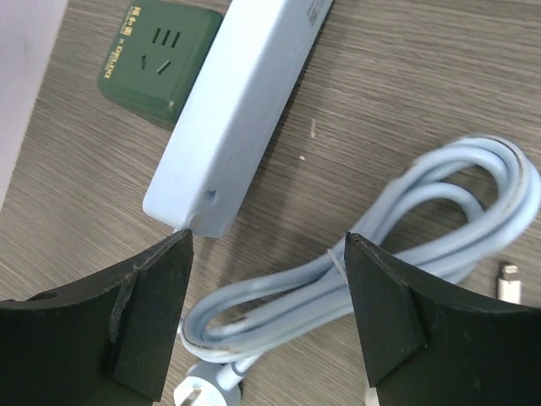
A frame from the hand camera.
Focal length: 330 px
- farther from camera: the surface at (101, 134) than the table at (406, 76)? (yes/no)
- yes
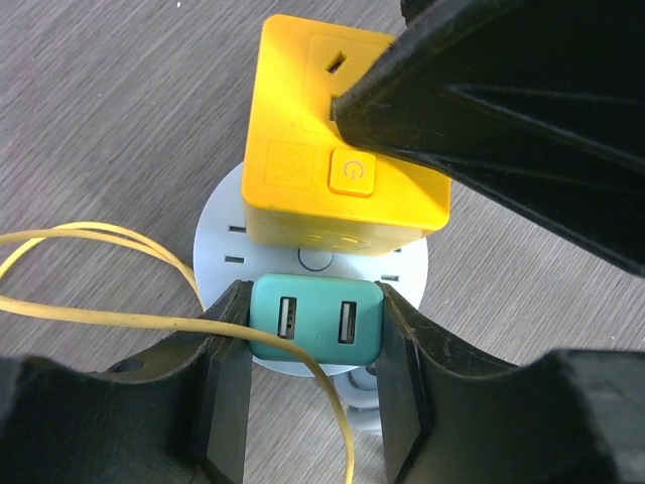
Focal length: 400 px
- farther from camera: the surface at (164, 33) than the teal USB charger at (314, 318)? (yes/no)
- yes
